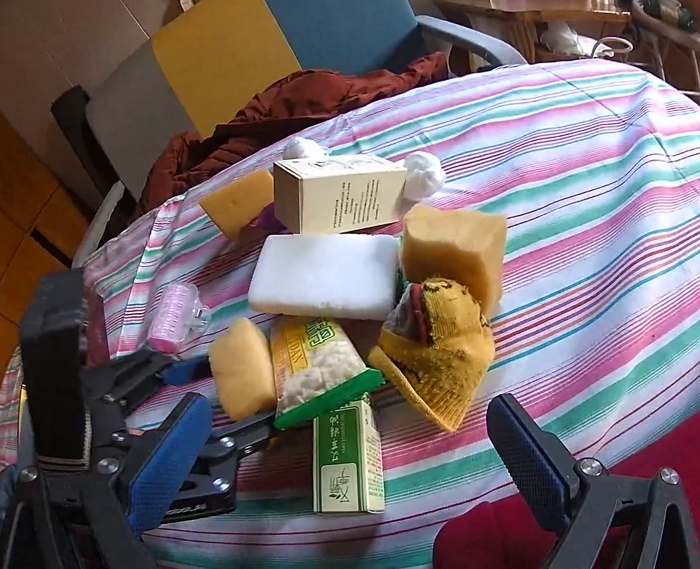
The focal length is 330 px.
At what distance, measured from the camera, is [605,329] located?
16.3 centimetres

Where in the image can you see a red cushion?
(699, 433)

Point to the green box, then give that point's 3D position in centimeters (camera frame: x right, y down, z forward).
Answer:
(349, 459), at (0.0, 9.1, 15.5)

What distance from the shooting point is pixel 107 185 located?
1022 mm

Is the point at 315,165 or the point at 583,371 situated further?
the point at 315,165

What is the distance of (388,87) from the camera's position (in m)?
0.516

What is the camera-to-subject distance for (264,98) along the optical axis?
0.563 m

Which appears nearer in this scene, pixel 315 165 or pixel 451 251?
pixel 451 251

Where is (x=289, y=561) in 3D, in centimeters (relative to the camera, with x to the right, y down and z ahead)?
(-3.9, 17.5, 15.2)

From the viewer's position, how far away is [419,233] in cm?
19.3

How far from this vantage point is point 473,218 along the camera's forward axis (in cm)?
18.6

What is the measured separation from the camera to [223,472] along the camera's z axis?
5.06 inches

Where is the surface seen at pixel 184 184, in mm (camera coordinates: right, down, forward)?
(-339, -209, 599)

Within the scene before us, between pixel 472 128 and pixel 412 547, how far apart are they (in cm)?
39.4

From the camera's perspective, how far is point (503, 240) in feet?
0.587

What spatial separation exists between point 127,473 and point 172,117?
3.682ft

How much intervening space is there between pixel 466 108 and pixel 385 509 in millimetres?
429

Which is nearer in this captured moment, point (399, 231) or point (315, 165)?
point (315, 165)

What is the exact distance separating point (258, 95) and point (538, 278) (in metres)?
0.614

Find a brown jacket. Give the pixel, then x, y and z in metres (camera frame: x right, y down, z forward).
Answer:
(297,122), at (-0.089, -0.277, 0.511)
